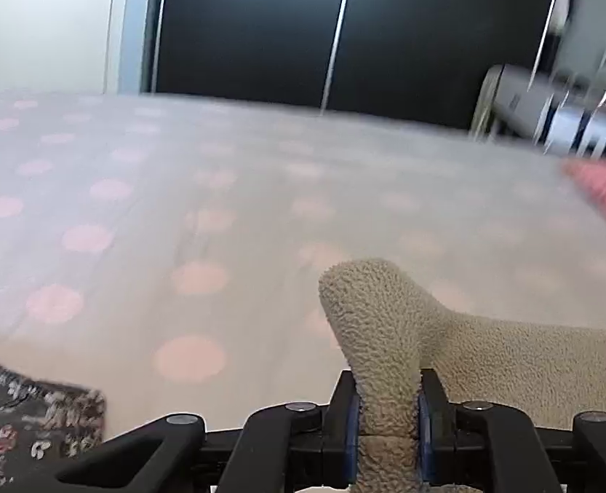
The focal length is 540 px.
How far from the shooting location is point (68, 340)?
0.514 m

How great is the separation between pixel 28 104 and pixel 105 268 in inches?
29.80

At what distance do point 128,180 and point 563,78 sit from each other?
1.829 m

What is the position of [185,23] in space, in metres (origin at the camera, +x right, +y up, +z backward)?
(-0.501, 0.889, -2.040)

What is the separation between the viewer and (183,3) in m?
1.998

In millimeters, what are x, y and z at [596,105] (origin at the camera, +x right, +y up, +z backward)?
(956, 479, -1572)

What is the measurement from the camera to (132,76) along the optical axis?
207.5 cm

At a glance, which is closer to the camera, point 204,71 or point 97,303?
point 97,303

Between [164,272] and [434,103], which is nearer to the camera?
[164,272]

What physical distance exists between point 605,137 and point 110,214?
4.827 feet

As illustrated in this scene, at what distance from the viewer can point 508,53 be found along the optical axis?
209.9cm

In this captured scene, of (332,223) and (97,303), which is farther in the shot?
(332,223)

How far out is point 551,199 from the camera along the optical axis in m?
1.077

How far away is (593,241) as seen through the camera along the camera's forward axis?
35.95 inches

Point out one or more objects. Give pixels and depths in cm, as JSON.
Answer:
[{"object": "bed", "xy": [113, 218], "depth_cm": 74.0}]

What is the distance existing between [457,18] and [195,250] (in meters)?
1.798

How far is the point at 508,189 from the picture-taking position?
3.552 ft

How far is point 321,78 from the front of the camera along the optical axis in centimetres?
215.7
